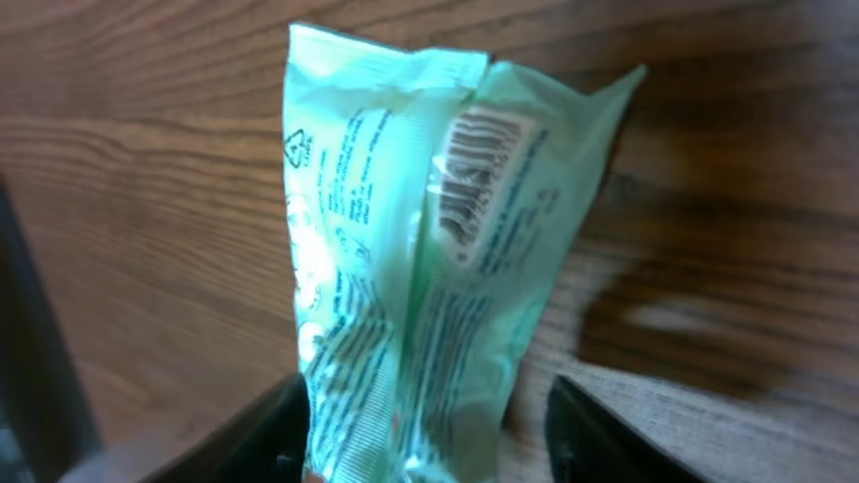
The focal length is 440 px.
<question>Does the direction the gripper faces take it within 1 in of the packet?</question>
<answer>No</answer>
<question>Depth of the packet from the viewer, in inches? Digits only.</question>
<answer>3.0</answer>
